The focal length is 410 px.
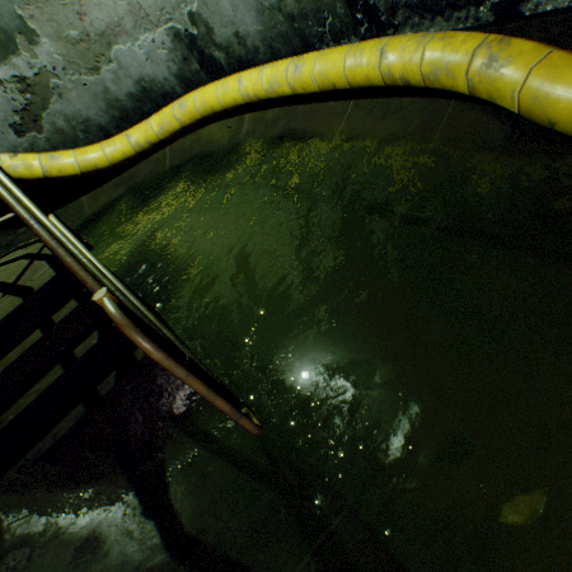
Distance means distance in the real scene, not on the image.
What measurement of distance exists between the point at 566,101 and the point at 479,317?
4.21 feet

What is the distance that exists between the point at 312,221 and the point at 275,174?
41.6 inches

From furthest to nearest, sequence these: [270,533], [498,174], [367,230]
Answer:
[367,230]
[498,174]
[270,533]

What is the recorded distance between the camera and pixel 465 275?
235 cm

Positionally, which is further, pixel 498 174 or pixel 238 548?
pixel 498 174

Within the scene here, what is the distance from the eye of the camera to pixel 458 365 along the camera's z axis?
201cm

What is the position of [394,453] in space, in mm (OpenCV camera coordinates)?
(523, 788, 1905)

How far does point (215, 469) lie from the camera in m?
2.23

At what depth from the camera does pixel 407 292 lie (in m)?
2.51

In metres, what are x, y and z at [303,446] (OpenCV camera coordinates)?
(0.10, 0.85, 2.20)

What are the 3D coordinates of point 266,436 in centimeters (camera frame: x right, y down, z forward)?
(-9, 80, 221)

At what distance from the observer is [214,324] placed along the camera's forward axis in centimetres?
338

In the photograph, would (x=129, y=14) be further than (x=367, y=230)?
Yes

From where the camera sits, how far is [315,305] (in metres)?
2.88

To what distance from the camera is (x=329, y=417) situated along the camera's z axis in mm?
2225

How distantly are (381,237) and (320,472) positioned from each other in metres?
1.70

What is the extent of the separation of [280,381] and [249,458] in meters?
0.53

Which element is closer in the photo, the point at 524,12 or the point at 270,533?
the point at 270,533

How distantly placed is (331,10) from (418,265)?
9.57ft

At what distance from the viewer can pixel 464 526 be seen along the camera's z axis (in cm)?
157

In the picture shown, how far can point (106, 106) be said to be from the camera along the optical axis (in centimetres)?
649

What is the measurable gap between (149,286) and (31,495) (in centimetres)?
232

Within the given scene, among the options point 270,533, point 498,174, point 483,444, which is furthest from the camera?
point 498,174
